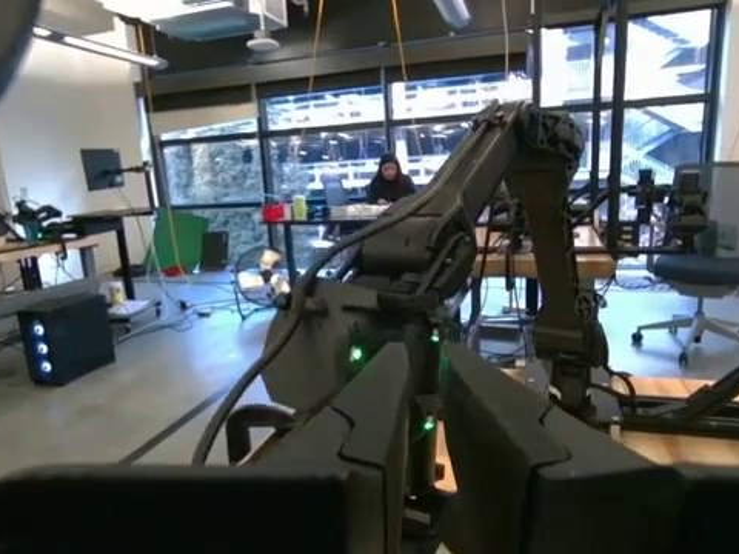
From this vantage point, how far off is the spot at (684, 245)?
177 cm
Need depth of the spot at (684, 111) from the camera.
406 cm
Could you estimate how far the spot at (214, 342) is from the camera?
369 cm
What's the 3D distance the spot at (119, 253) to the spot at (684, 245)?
412 cm
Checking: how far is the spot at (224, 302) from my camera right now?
444 cm
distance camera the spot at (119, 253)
428 cm
